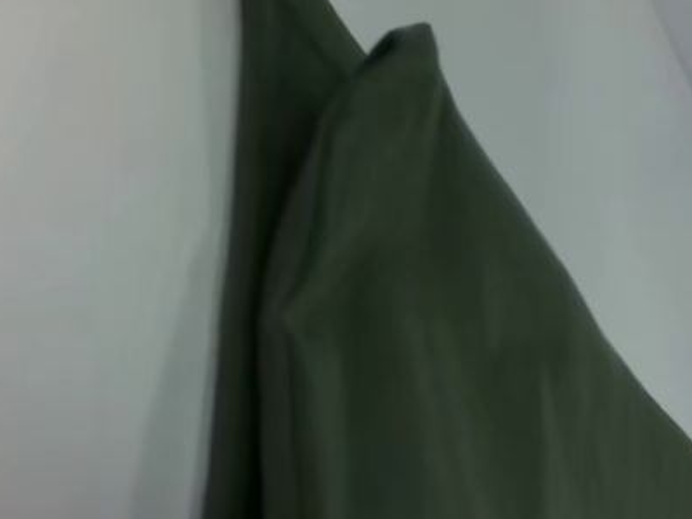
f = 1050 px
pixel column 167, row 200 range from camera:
22.3 centimetres
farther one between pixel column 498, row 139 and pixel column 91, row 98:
pixel column 498, row 139
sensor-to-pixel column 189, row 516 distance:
19.4 centimetres
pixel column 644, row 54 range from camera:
94.9 centimetres
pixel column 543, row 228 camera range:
48.1 centimetres
